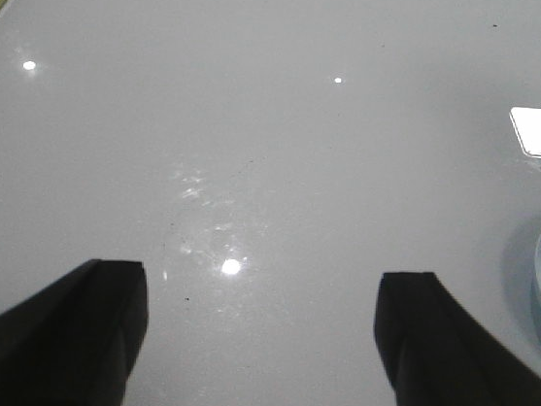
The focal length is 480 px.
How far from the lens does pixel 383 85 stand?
0.532 meters

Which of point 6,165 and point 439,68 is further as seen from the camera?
point 439,68

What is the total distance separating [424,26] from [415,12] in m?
0.036

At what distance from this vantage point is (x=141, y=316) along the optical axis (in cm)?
10.6

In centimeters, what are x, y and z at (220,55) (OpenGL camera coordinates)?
(-5.8, 17.2, -55.4)

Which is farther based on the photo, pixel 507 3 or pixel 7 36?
pixel 507 3

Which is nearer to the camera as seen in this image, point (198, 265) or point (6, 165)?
point (198, 265)

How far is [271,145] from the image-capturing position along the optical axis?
46.6cm

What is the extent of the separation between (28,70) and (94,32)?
9.6cm

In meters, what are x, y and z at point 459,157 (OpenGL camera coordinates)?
(0.184, 0.044, -0.466)

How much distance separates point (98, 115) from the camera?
1.577 ft

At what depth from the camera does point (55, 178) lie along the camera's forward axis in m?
0.427

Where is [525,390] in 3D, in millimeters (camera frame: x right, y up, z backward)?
(39, -29, -74)

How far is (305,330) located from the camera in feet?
1.144

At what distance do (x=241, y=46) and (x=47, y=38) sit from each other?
228 millimetres

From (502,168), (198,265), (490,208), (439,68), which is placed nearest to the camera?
(198,265)

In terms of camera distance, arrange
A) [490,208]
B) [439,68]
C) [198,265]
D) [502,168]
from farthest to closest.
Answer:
[439,68]
[502,168]
[490,208]
[198,265]

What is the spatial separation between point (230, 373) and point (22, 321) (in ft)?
0.868

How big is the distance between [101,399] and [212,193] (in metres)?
0.348

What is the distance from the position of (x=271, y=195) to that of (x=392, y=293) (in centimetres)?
32.8

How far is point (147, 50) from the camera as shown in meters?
0.554

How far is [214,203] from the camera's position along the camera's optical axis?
41.8cm

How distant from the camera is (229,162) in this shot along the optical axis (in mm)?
449
